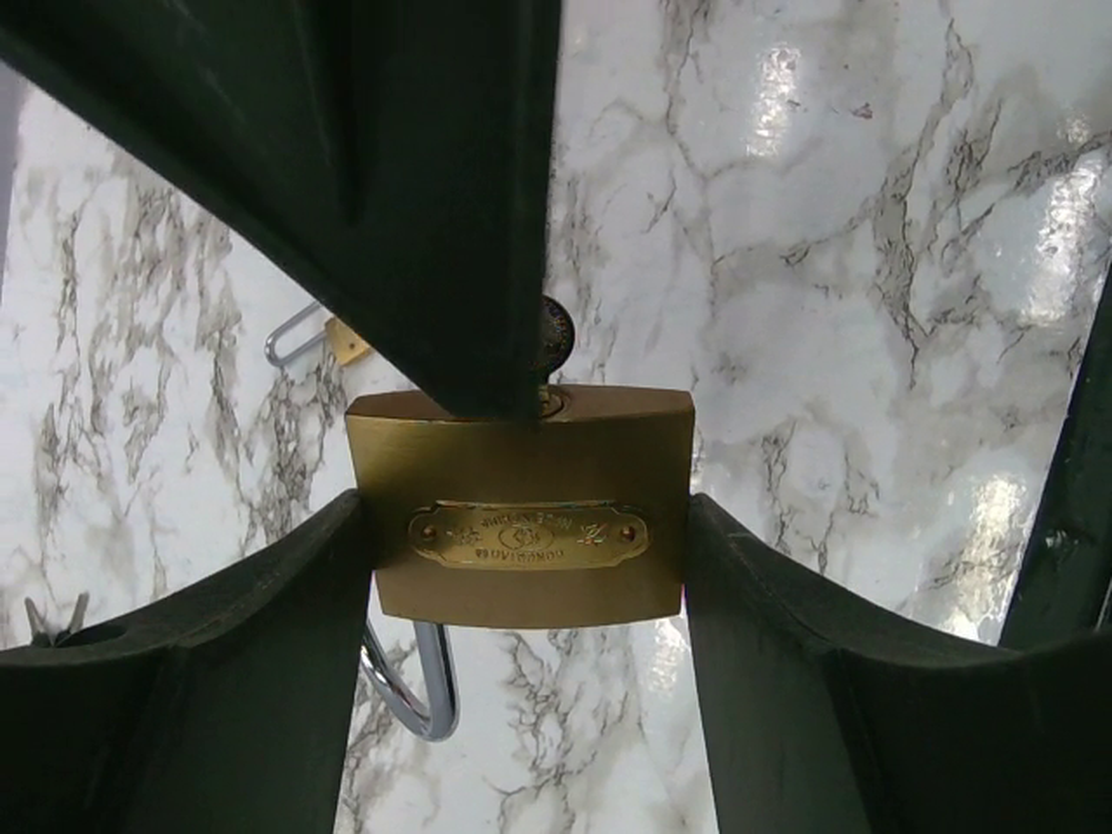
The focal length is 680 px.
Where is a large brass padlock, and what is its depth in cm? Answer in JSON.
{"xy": [546, 522], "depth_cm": 13.1}
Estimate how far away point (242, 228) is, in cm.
7.7
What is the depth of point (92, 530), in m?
0.504
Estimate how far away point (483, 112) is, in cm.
7.1
